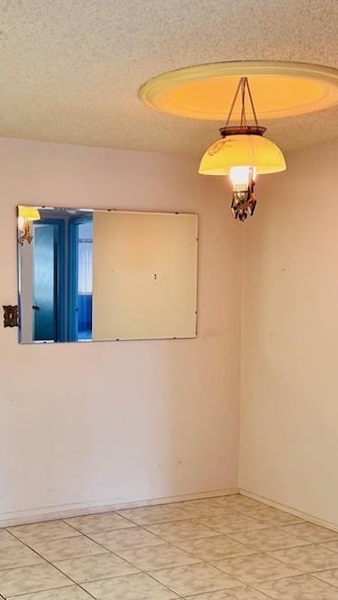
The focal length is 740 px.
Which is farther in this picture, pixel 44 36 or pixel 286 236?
pixel 286 236

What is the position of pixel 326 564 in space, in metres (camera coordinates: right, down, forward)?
(0.82, 1.38, 3.83)

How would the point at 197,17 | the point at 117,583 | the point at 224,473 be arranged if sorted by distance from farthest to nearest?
the point at 224,473, the point at 117,583, the point at 197,17

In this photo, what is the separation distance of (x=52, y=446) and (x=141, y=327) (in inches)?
37.4

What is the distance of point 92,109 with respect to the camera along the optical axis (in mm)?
3645

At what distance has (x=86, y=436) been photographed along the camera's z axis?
4.59 metres

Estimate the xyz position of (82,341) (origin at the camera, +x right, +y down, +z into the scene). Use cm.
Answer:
(-54, 26, 458)

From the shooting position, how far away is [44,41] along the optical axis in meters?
2.66

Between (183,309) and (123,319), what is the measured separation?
0.46m

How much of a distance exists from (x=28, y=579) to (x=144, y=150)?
265 cm

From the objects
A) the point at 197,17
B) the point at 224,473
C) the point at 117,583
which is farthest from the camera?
the point at 224,473

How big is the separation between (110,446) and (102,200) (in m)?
1.55

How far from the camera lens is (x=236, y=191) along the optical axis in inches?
121

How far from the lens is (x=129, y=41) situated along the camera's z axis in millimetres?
2669

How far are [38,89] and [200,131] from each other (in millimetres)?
1103

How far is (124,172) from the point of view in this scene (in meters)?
4.72

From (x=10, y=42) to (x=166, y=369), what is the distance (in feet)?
8.76

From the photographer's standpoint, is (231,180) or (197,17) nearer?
(197,17)

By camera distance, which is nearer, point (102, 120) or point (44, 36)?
point (44, 36)

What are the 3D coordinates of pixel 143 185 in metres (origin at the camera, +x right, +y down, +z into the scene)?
(-0.16, -0.72, 4.79)

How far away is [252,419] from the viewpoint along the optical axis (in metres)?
5.10

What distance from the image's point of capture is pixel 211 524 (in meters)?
4.52

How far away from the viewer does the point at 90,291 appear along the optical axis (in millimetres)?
4582
